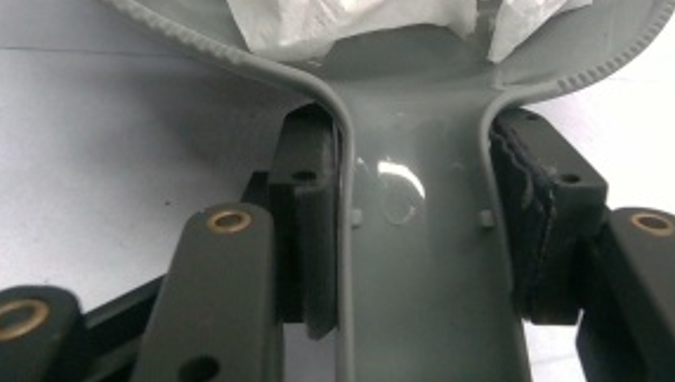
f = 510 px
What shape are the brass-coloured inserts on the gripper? round rings
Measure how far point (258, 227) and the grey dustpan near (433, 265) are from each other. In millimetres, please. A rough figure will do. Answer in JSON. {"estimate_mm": 30}
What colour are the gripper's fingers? Black
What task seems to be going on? carrying rubbish in a dustpan
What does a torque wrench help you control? how tightly a bolt is turned
